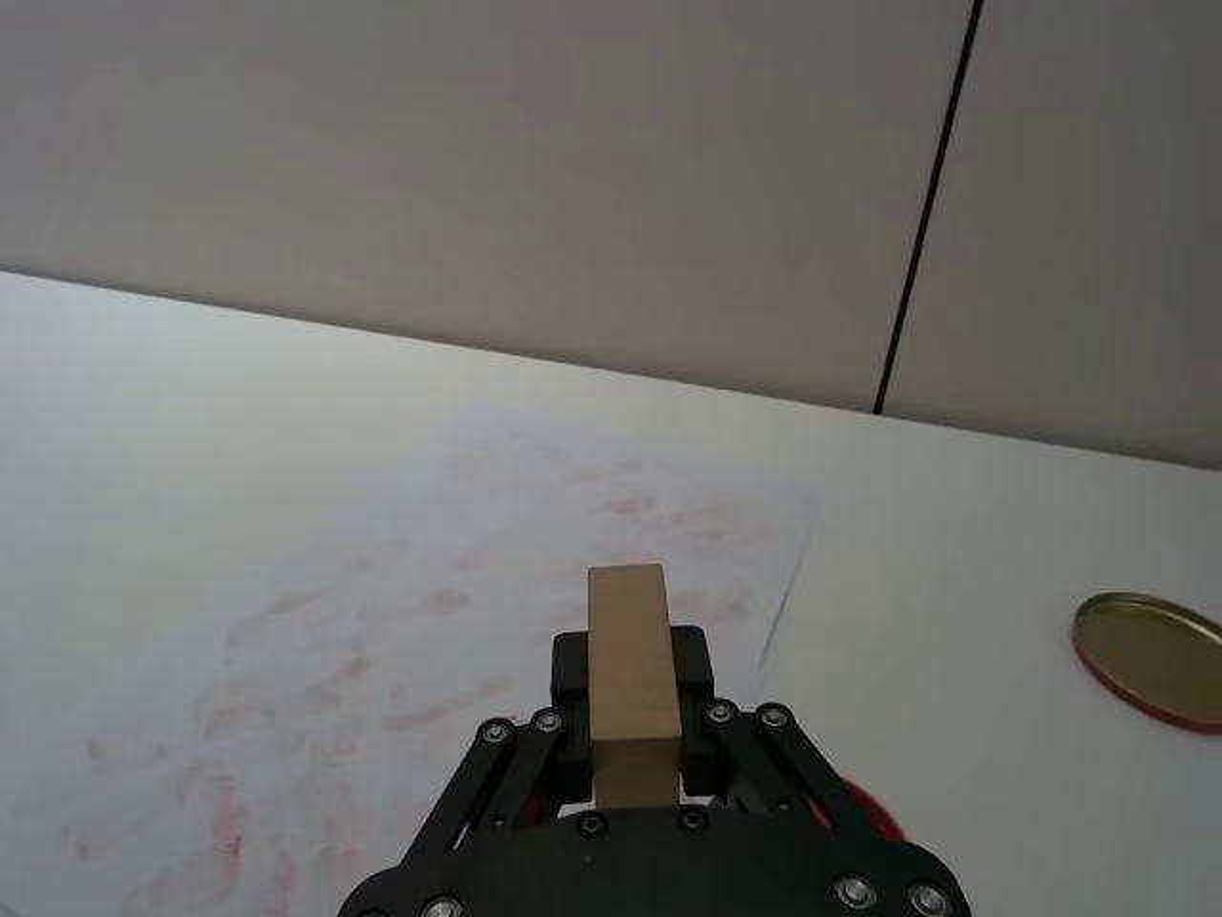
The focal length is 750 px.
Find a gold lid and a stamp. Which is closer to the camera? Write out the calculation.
Gold lid: at (1150, 656), depth ~ 29.3 cm
Stamp: at (631, 660), depth ~ 15.8 cm
Comparison: 15.8 < 29.3
Closer to the camera: stamp
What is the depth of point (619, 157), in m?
0.410
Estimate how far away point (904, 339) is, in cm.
42.3
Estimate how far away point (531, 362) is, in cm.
48.1
